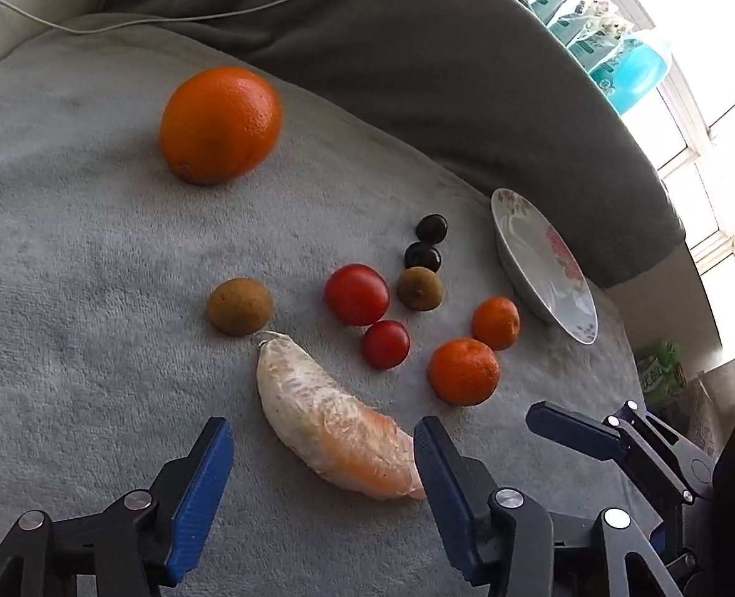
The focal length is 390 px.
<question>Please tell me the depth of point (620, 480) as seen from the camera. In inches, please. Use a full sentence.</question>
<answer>The z-distance from the camera to point (620, 480) is 12.3 in.</answer>
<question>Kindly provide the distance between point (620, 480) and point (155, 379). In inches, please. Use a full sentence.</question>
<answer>A string stretched from point (620, 480) to point (155, 379) would measure 17.0 in.</answer>
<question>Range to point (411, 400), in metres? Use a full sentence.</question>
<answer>The range from the camera to point (411, 400) is 0.197 m.</answer>
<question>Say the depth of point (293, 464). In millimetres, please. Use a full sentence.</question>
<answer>Point (293, 464) has a depth from the camera of 142 mm.</answer>
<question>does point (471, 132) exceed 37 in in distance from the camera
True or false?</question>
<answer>false</answer>
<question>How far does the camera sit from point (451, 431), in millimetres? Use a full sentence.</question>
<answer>Relative to the camera, point (451, 431) sits at a depth of 201 mm.</answer>
